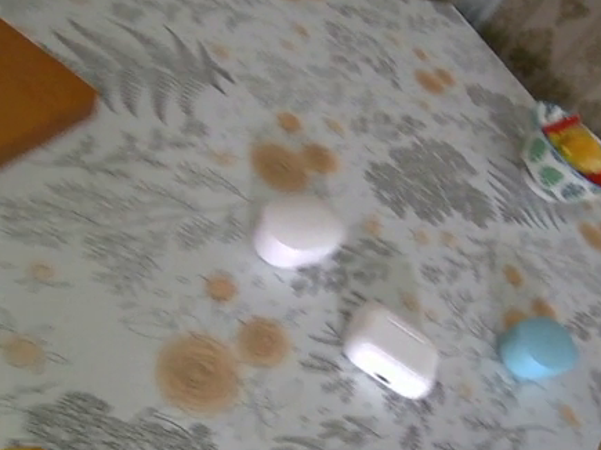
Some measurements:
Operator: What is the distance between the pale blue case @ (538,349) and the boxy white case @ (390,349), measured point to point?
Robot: 4.9 in
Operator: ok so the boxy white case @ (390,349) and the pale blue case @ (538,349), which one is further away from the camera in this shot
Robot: I think the pale blue case.
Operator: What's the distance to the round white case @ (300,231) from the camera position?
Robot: The round white case @ (300,231) sits about 12.5 in away.
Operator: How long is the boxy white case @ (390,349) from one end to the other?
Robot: Probably 2.3 in.
